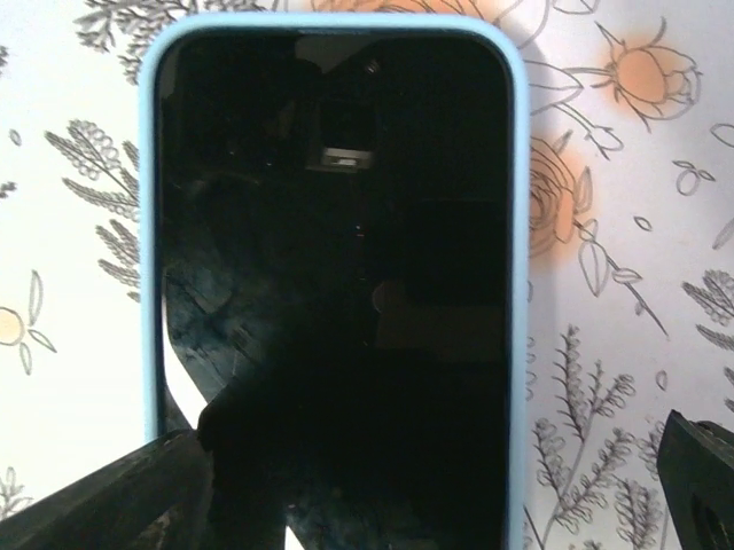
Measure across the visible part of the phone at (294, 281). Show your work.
Physical size: about 7.6 cm
Opposite edges: (143, 281), (525, 281)
Apparent size = 525 - 143 = 382 px
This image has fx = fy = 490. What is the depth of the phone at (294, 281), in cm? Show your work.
Distance from the camera = focal length * physical size / apparent size = 490 * 7.6 / 382 = 9.7 cm
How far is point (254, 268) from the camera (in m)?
0.098
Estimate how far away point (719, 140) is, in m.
0.109
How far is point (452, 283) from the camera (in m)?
0.099
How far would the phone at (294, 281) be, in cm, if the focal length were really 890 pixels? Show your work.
Distance from the camera = focal length * physical size / apparent size = 890 * 7.6 / 382 = 17.7 cm
